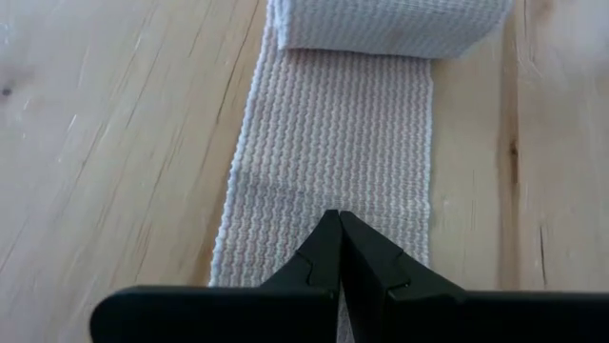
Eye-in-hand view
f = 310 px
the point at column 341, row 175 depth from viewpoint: 9 cm
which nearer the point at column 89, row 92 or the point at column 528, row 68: the point at column 89, row 92
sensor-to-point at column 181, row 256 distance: 8 cm
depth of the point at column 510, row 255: 9 cm
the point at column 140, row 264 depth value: 8 cm
